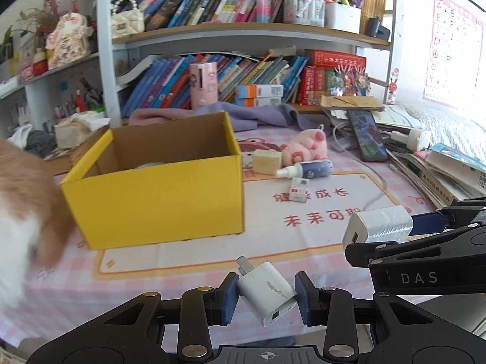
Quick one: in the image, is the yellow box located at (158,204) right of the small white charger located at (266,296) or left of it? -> left
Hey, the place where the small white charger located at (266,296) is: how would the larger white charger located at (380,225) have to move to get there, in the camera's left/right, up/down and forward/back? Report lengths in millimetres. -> left 86 mm, down 36 mm, back 49 mm
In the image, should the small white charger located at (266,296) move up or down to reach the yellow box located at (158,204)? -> up
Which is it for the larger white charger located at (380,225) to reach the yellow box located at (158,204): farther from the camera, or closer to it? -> farther
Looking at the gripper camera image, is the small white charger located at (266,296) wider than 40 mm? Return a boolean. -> false
